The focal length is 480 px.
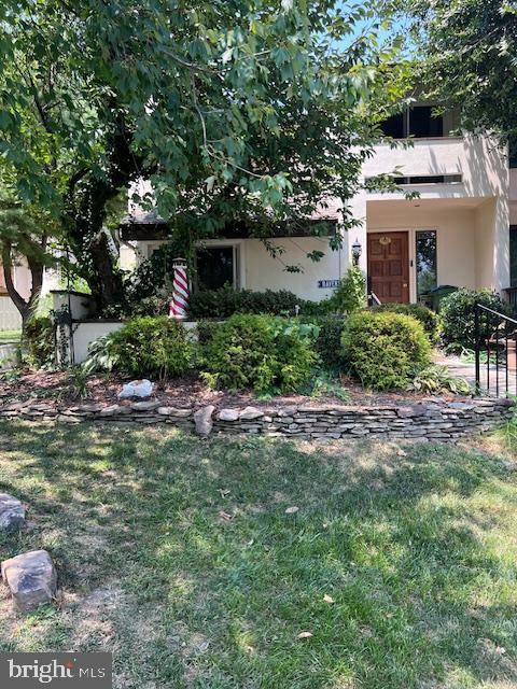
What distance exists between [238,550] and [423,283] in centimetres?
1114

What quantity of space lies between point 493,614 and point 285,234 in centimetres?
848

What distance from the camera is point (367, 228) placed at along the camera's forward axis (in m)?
12.7

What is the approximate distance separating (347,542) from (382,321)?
11.3 ft

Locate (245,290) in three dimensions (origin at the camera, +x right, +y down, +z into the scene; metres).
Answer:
(-0.30, -1.20, 10.53)

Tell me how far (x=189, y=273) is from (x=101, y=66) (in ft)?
18.4

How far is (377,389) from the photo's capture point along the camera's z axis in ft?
20.2

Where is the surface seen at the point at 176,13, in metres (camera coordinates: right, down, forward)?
(-0.62, -2.50, 3.62)

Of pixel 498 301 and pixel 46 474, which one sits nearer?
pixel 46 474

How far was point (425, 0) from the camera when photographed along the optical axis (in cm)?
912

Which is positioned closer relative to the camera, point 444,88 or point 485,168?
point 444,88

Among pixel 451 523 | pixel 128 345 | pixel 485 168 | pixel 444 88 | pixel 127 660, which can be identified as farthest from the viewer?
pixel 485 168

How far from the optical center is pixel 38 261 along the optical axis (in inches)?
394

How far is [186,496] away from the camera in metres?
4.01

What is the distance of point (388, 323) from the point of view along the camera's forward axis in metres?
6.19

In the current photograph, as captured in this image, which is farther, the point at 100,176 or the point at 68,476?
the point at 100,176

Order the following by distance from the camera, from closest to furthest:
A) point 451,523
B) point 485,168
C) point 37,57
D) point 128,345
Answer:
1. point 451,523
2. point 37,57
3. point 128,345
4. point 485,168

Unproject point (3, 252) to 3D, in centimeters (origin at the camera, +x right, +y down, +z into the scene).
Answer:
(-531, -192, 998)

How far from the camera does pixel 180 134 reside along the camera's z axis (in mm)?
3969

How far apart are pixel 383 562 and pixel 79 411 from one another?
163 inches

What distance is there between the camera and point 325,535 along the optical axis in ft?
11.3

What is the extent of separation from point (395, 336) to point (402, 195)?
6.04 metres

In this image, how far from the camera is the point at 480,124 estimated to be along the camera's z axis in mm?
9805
